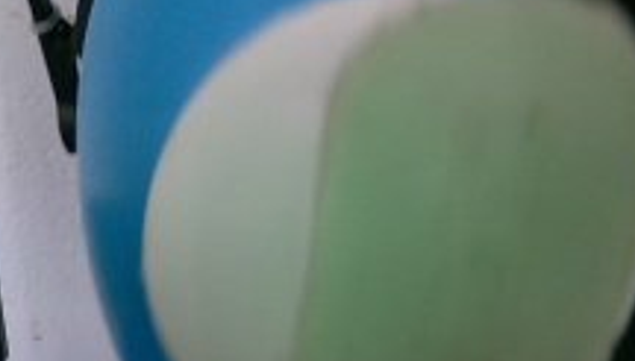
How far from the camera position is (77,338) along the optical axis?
0.932 feet

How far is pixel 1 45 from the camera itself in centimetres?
25.9

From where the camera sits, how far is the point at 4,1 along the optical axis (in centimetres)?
25.7

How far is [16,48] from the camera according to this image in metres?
0.261

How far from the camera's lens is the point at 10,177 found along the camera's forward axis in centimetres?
26.8

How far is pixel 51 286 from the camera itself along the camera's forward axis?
278 mm

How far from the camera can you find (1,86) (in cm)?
26.2

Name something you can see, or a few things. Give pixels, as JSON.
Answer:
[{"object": "cap", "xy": [418, 224]}]
